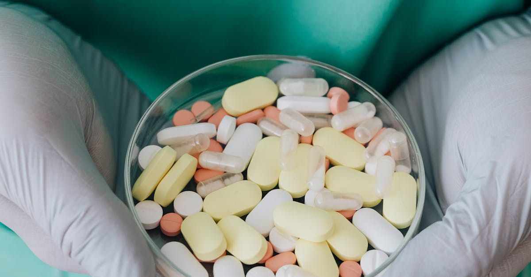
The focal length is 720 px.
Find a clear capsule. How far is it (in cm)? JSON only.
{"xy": [337, 201], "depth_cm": 22.4}
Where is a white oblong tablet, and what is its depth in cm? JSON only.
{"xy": [185, 132], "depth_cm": 24.1}
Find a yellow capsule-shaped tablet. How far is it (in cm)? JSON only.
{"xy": [232, 200], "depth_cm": 22.5}
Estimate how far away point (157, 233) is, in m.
0.223
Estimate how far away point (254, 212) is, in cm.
22.4
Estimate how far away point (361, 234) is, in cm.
22.1
